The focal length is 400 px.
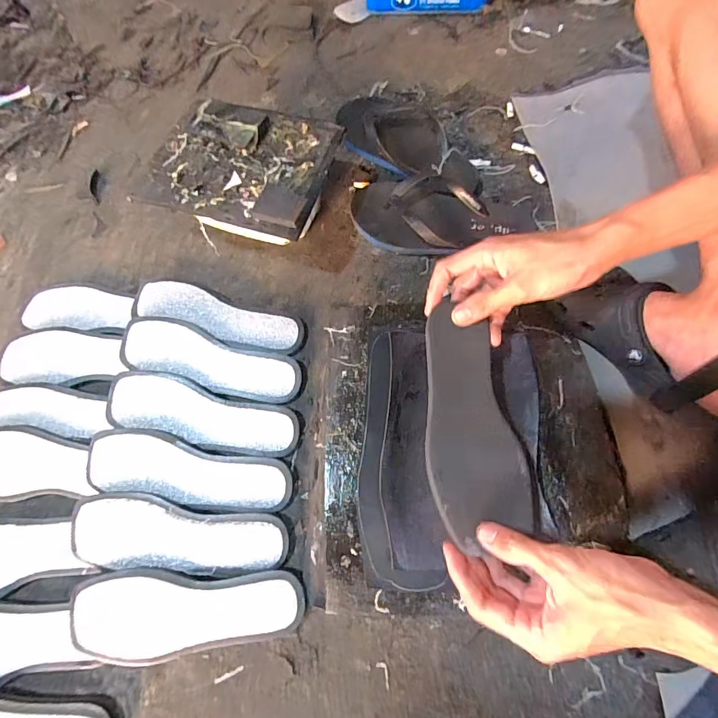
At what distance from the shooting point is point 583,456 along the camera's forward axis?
0.42m

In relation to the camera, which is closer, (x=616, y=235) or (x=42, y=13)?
(x=616, y=235)

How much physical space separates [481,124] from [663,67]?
30.7 centimetres

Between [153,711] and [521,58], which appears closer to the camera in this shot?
[153,711]

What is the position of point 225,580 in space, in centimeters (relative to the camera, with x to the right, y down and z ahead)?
(-14.3, 23.6, 42.8)

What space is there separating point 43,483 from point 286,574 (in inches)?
12.17

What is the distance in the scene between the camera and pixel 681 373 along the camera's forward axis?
0.41 metres

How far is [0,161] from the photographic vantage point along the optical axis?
26.69 inches

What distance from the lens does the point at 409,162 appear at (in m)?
0.62

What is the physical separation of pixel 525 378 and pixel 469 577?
214 mm

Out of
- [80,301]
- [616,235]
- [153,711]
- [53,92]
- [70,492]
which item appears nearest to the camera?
[616,235]

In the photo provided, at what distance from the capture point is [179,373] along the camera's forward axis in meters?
0.51

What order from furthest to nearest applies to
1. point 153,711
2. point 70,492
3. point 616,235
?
point 70,492
point 153,711
point 616,235

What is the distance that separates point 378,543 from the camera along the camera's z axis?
40.2cm

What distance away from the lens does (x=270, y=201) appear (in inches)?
18.93

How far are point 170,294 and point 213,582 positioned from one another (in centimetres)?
35.8

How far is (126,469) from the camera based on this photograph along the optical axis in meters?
0.46

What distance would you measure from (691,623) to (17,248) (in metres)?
0.87

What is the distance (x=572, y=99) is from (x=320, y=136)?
44.9 centimetres

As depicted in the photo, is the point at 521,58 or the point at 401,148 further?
the point at 521,58

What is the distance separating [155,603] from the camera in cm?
41.2

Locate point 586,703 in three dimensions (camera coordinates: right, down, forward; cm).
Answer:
(22.2, 33.6, 39.2)

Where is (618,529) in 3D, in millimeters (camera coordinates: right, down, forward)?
(255, 168, 397)
